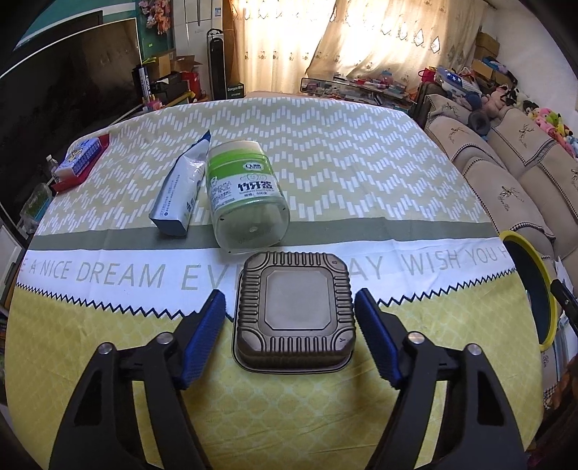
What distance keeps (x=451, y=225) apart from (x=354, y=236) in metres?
0.118

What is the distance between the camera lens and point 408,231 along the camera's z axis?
17.1 cm

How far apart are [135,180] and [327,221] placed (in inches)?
8.05

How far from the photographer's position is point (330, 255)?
0.396 feet

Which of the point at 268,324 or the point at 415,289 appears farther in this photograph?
the point at 415,289

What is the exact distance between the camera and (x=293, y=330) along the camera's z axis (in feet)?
0.312

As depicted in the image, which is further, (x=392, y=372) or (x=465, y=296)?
(x=465, y=296)

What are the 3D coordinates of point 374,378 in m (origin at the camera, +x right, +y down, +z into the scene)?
(0.050, 0.081, 0.102)

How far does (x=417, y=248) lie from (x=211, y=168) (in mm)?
168

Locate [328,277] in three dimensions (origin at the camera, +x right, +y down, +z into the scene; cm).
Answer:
(2.2, 2.0, 11.3)

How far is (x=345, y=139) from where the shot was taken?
0.259 meters

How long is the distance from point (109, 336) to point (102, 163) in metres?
0.247

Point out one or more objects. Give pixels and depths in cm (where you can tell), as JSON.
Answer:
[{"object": "TV", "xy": [72, 94]}, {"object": "green-labelled clear jar", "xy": [245, 203]}, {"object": "blue box", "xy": [82, 159]}, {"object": "white-blue packet", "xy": [180, 195], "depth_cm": 15.4}, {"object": "brown ribbed square container", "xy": [294, 311], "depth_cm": 10.0}, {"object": "tablecloth", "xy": [60, 355]}]

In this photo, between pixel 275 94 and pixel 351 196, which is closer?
pixel 351 196

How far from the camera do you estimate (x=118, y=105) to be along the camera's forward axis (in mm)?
1061

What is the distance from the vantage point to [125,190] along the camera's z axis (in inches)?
7.29

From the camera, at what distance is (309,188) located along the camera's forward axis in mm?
194

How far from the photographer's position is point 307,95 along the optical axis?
1972mm
